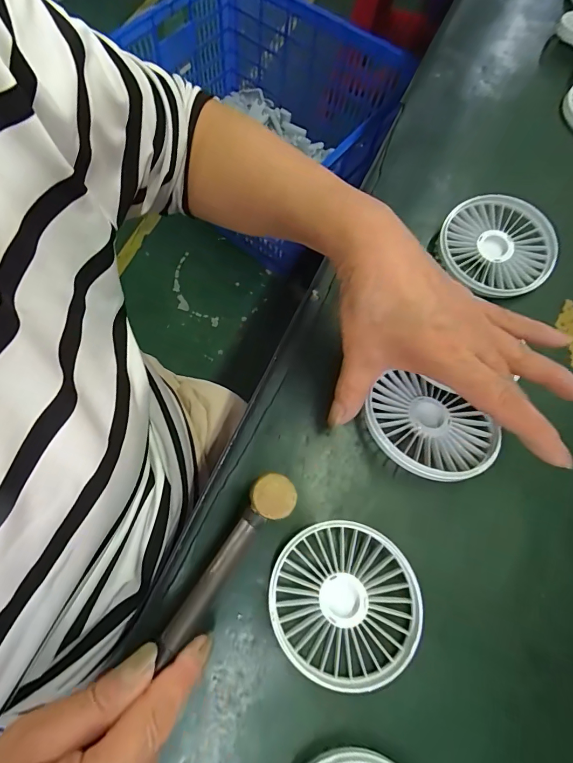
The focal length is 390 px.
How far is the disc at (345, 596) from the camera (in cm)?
23.6
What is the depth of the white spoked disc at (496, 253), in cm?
33.0
